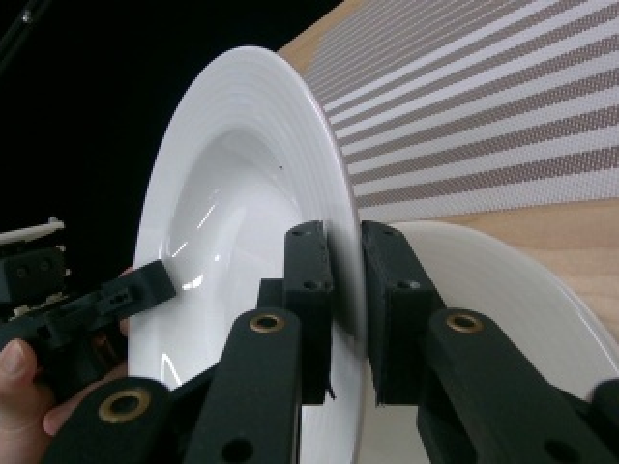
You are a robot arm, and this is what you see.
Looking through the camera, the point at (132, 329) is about 26cm away.
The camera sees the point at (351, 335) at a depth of 9cm.
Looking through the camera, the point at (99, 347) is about 26cm away.
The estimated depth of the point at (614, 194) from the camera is 17cm.
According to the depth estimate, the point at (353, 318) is 9cm from the camera.
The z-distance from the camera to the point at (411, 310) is 7cm.
